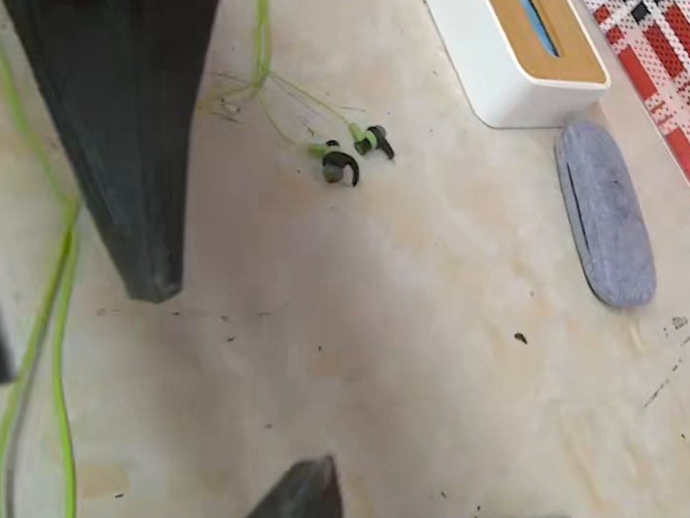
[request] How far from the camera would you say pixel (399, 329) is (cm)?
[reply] 40.0 cm
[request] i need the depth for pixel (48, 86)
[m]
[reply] 0.153 m
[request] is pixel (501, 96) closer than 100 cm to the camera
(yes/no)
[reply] Yes
